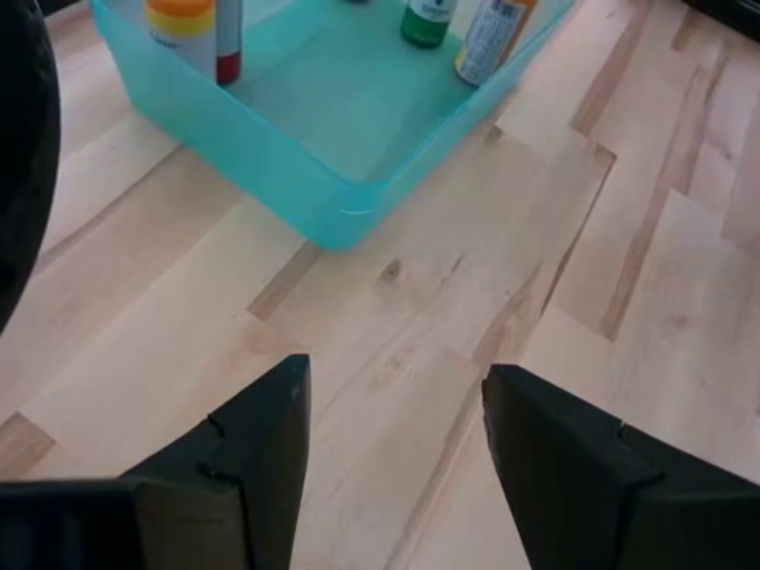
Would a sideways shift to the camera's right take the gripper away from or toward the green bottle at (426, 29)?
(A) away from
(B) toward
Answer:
(B)
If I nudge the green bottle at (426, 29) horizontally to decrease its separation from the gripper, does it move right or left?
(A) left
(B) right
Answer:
(A)
